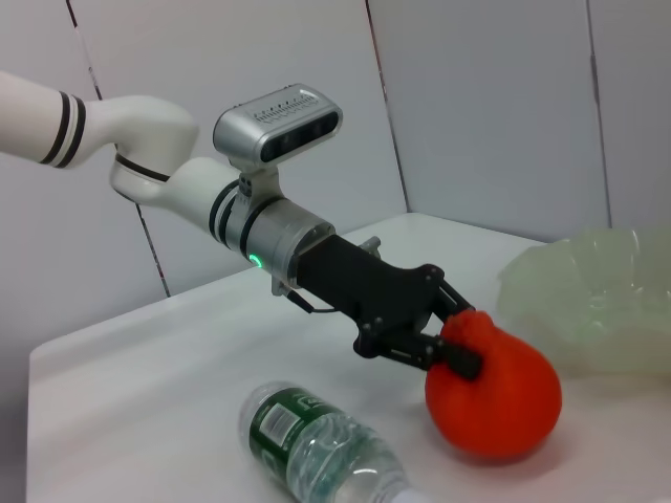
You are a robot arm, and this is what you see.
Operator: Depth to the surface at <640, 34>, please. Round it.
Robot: 57 cm.
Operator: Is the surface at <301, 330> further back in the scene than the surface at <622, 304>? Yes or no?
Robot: Yes.
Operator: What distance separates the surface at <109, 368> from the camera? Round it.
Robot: 72 cm.
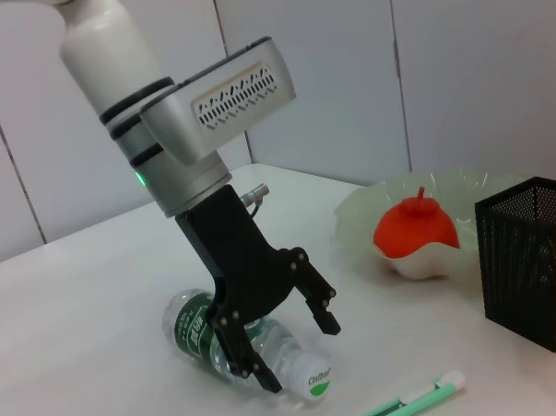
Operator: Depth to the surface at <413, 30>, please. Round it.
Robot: 67 cm.
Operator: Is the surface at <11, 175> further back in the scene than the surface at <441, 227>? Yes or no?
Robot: Yes.
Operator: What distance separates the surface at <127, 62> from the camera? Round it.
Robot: 37 cm.
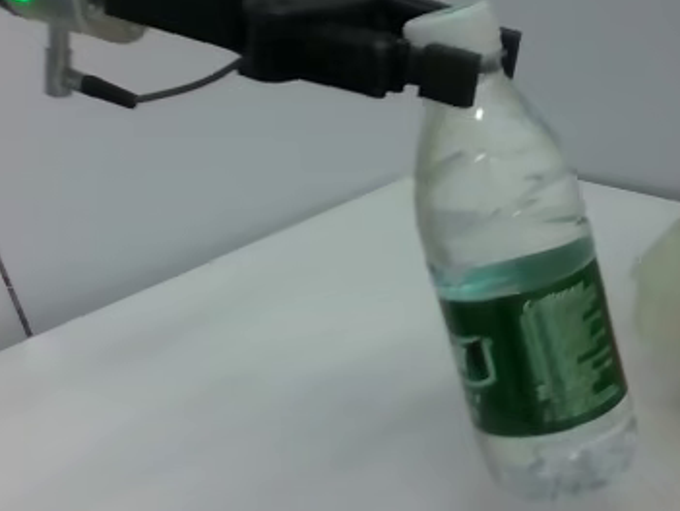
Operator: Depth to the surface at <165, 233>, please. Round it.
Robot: 98 cm.
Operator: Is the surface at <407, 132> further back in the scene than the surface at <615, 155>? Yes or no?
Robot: Yes.
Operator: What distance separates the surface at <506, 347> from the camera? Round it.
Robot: 43 cm.
